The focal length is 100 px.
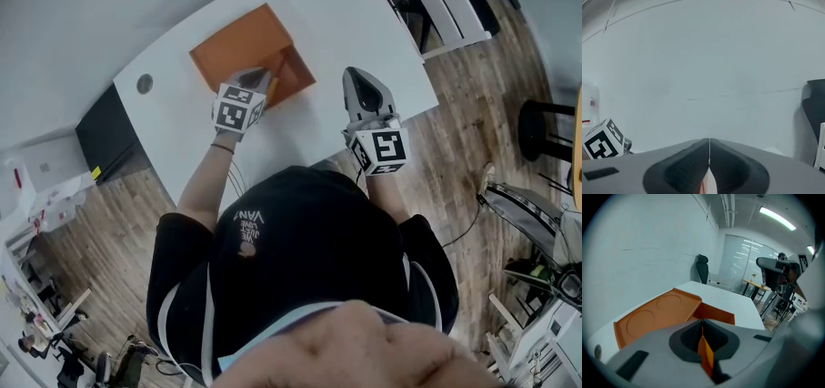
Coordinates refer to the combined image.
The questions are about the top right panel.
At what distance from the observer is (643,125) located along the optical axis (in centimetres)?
84.3

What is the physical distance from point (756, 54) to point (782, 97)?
0.409 meters

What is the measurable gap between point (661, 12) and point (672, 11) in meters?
0.145

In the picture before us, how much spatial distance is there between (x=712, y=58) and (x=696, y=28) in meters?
0.344

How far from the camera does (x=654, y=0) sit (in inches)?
36.41

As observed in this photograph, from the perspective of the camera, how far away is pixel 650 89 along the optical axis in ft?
2.775

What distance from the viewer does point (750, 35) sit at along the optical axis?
2.421ft

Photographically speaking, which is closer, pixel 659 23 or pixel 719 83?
pixel 719 83

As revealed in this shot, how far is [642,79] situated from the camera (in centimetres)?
86.5

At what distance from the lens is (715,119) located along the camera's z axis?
2.475ft

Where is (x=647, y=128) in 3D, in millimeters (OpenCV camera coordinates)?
(-473, 271, 834)

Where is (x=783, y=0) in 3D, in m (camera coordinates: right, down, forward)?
(0.912, -1.120, 0.687)

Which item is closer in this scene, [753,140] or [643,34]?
[753,140]

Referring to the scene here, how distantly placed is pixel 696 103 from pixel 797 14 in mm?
1461

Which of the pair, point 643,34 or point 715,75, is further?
point 643,34

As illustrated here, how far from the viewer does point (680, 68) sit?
81.3 cm

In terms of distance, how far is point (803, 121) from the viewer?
645 millimetres
